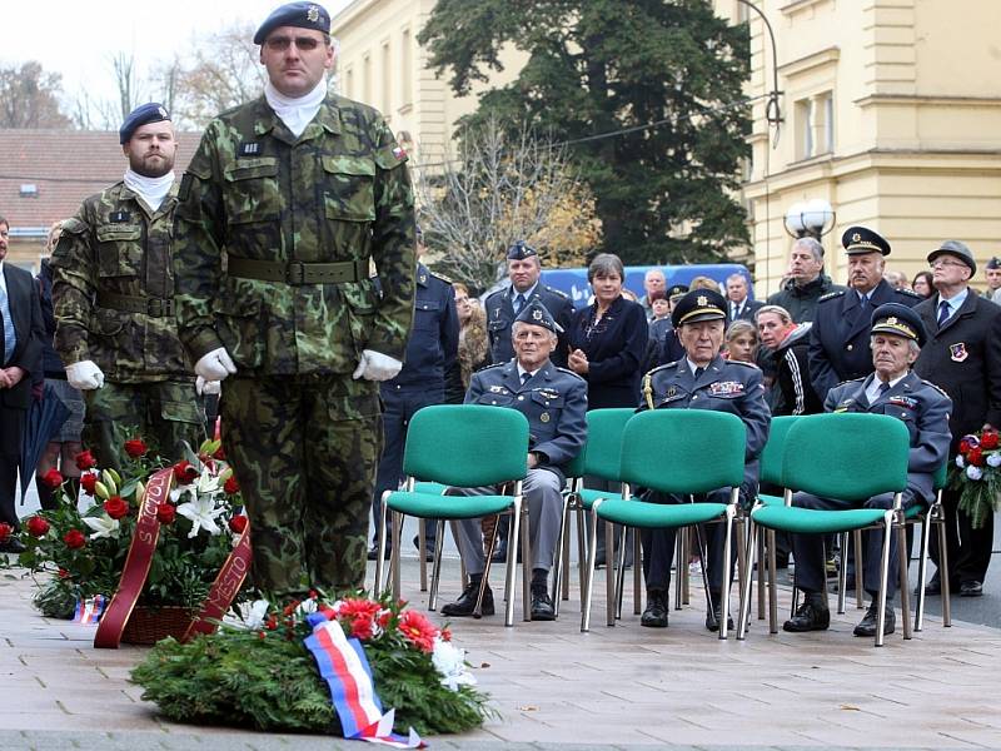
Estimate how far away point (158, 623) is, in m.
8.195
